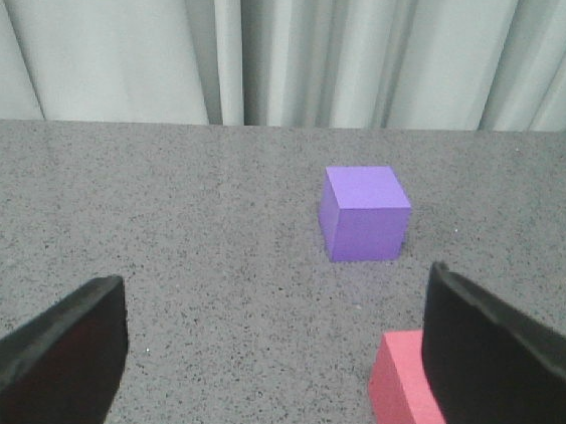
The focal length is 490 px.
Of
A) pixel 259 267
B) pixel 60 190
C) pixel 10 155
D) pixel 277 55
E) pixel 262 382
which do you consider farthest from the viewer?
pixel 277 55

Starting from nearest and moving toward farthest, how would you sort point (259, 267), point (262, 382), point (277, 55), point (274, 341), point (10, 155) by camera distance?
point (262, 382) → point (274, 341) → point (259, 267) → point (10, 155) → point (277, 55)

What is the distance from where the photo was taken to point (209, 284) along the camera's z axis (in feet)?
1.329

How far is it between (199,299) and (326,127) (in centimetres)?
35.1

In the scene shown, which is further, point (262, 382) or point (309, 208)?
point (309, 208)

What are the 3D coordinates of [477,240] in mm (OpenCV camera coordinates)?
(183, 27, 472)

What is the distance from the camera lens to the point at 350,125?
63.4 centimetres

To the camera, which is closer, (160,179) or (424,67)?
(160,179)

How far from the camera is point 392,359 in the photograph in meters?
0.293

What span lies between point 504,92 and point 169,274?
1.589ft

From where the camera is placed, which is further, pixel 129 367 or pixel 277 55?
pixel 277 55

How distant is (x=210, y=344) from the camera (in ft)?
1.183

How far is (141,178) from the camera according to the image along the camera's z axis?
1.684ft

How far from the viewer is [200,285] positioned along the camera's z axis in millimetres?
404

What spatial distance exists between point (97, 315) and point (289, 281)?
0.327 m

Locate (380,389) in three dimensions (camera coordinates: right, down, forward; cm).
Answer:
(6.0, 11.0, 31.4)

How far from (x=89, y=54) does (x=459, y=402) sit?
56.7 centimetres

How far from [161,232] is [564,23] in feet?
1.658

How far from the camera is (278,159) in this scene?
56.0 centimetres

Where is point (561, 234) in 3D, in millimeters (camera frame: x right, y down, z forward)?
(269, 21, 488)

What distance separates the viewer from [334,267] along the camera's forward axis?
1.409 ft

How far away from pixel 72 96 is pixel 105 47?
78mm

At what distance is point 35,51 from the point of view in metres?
0.551
